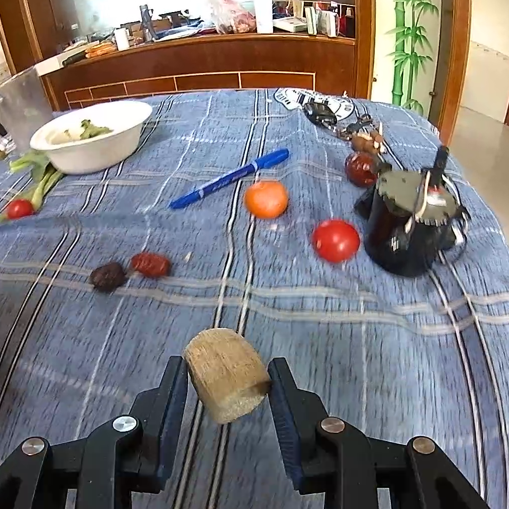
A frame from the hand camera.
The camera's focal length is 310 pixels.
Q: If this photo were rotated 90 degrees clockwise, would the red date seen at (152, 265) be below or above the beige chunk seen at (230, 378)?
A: Above.
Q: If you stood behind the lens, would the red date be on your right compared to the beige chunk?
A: No.
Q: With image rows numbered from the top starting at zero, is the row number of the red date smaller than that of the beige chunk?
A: Yes.
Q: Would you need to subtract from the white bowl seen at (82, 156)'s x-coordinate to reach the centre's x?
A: No.
